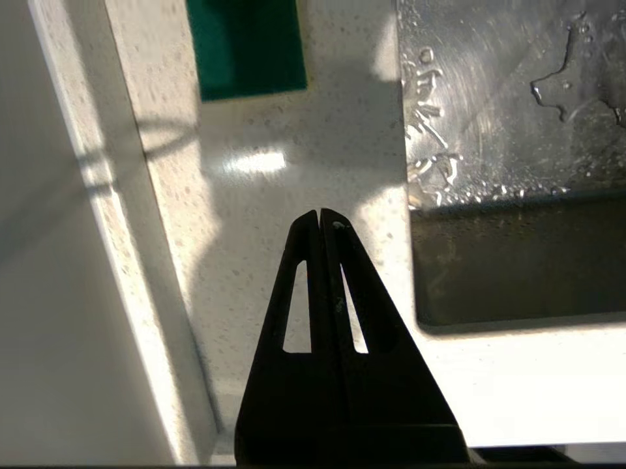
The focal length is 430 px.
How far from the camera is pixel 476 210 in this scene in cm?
47.3

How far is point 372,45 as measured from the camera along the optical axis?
0.745 feet

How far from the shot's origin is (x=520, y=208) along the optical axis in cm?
46.4

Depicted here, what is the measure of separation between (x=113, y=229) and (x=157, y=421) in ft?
0.44

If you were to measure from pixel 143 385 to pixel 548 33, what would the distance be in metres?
0.51

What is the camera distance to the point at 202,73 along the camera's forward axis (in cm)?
22.0

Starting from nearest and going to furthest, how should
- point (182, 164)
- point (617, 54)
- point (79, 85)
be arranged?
point (79, 85)
point (182, 164)
point (617, 54)

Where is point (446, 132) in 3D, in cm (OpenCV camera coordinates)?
(14.6, -11.2, 47.5)

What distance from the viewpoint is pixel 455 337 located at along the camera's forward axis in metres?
0.29

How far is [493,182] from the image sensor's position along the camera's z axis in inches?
18.54

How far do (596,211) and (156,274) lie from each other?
0.44 m

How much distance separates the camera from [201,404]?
0.30 meters

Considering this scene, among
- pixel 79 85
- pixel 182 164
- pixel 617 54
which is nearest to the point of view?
pixel 79 85

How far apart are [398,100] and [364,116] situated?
0.02 meters

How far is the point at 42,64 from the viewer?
0.622 feet

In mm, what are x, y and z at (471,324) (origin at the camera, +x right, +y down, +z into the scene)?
(109, 62, 296)

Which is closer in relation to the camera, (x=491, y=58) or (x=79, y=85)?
(x=79, y=85)

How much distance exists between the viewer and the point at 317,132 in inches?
9.63

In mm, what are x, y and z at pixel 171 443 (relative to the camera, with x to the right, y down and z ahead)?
(-96, 141, 276)

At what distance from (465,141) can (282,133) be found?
29.6cm

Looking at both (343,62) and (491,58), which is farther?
(491,58)

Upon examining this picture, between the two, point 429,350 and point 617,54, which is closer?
point 429,350

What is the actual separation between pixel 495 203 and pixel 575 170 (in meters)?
0.09
